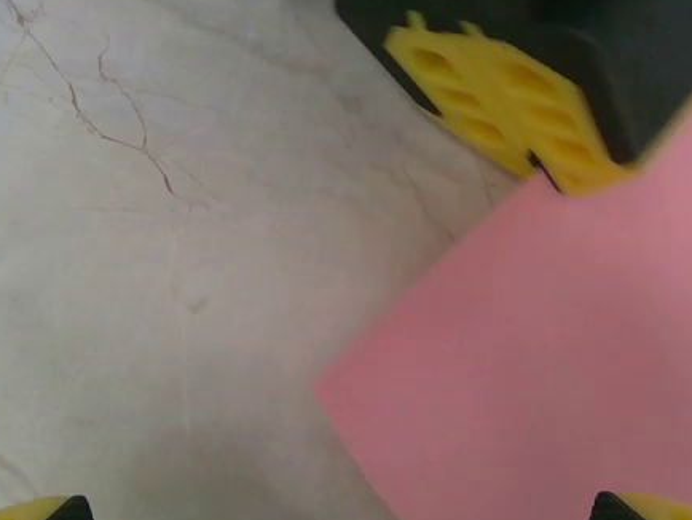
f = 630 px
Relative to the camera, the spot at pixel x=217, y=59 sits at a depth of 15 centimetres.
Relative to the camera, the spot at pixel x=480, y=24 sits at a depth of 9 centimetres.
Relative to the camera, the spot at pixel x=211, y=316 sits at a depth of 14 centimetres.
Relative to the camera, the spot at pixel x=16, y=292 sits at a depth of 13 centimetres.
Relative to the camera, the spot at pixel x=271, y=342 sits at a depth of 14 centimetres.
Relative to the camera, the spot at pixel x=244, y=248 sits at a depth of 14 centimetres.
